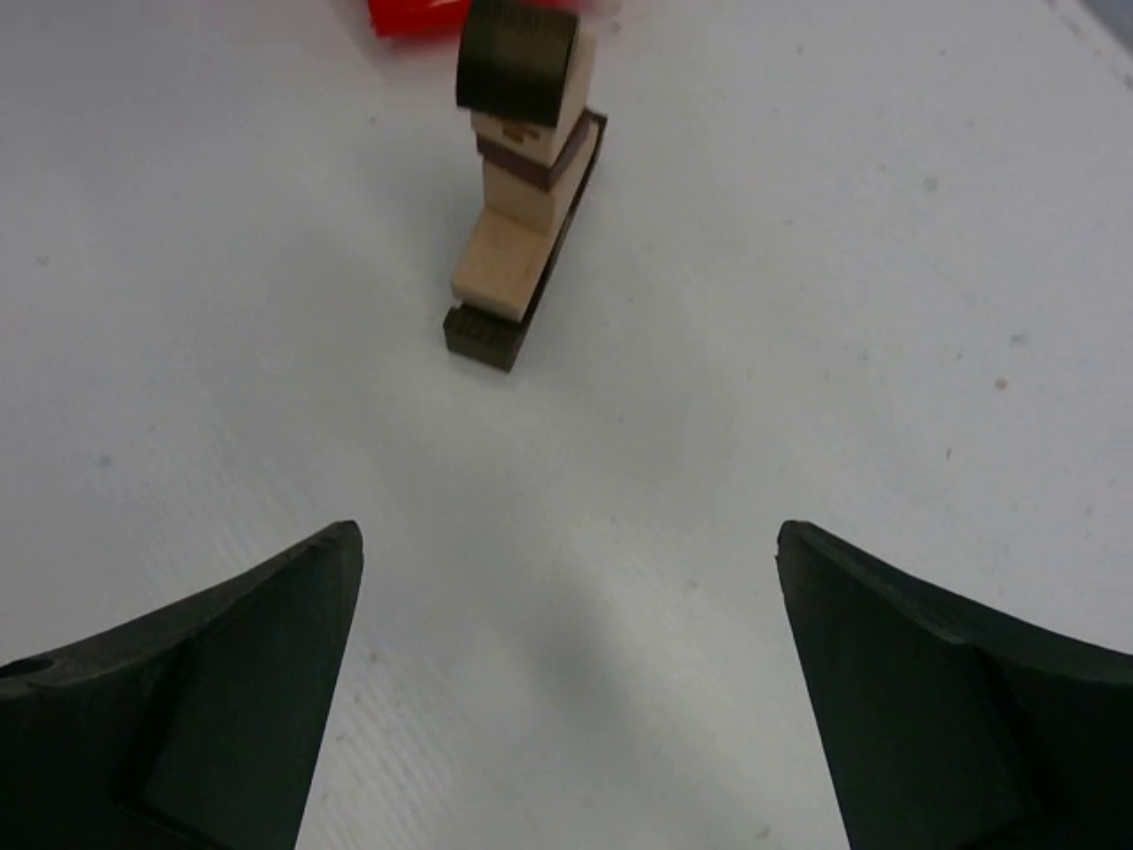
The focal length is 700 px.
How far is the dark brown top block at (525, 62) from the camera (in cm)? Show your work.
Actual span: about 3.1 cm
Edges: (460, 48), (567, 72)
Span in pixels = sqrt((567 - 460)^2 + (72 - 48)^2) = 110 px
Distance = focal length * actual span / span in pixels = 700 * 3.1 / 110 = 19.7 cm
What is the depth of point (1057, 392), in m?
0.322
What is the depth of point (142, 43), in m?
0.304
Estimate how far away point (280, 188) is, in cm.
29.8
